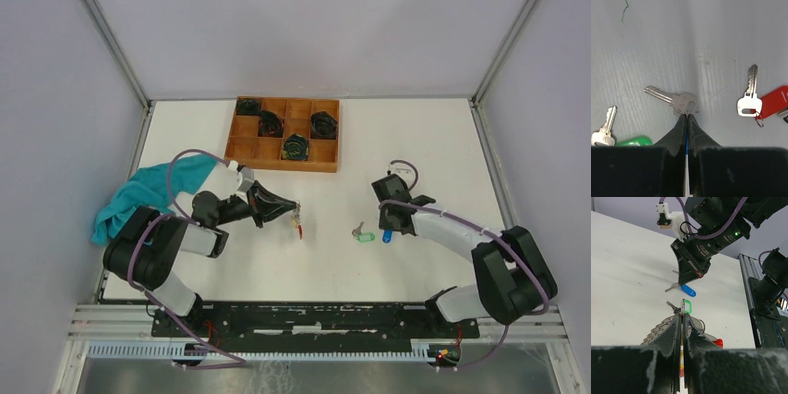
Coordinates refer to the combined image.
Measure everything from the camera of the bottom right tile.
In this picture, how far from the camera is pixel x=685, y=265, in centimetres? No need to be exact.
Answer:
about 38 cm
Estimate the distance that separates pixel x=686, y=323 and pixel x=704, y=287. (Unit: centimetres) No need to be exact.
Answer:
about 38 cm
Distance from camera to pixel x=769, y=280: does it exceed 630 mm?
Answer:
no
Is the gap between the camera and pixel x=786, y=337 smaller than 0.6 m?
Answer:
yes
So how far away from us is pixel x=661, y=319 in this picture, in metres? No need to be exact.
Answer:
about 0.35 m
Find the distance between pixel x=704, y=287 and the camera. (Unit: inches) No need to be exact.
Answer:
about 19 in
